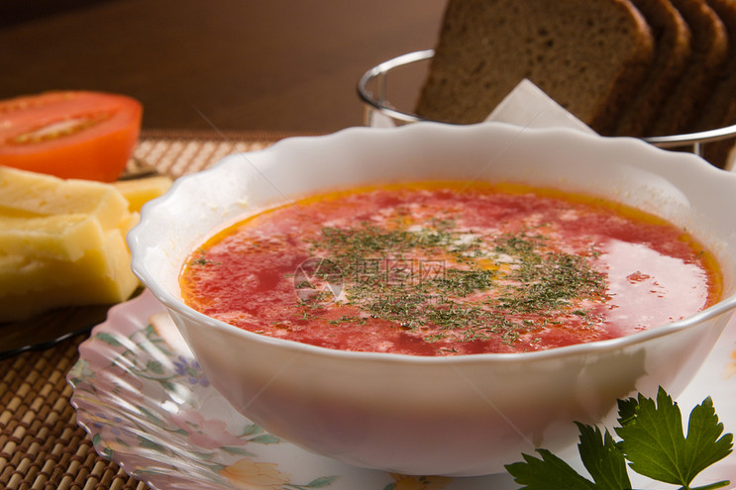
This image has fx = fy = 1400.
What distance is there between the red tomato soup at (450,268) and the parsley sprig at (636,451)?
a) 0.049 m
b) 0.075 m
b) 0.075 m
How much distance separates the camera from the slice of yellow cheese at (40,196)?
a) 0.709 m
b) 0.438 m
b) 0.438 m
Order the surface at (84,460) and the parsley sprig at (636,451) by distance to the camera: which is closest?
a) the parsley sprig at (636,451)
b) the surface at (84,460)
a) the parsley sprig at (636,451)
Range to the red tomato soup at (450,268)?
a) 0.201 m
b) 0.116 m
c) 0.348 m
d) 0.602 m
c) 0.348 m
